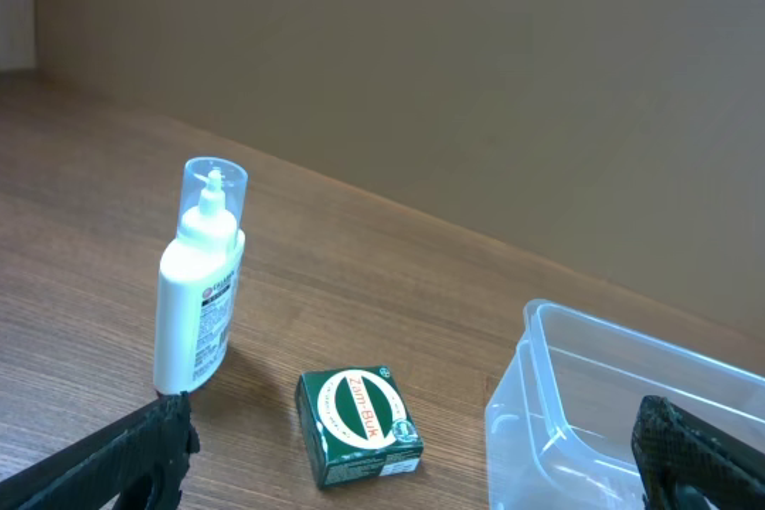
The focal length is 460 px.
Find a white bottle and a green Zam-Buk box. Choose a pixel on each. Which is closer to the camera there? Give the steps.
White bottle: pixel (203, 255), depth ~ 23.0 cm
Green Zam-Buk box: pixel (363, 441), depth ~ 25.9 cm
Comparison: 23.0 < 25.9
Closer: white bottle
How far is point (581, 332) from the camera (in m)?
0.304
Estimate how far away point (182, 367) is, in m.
0.256
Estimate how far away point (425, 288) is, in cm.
47.0
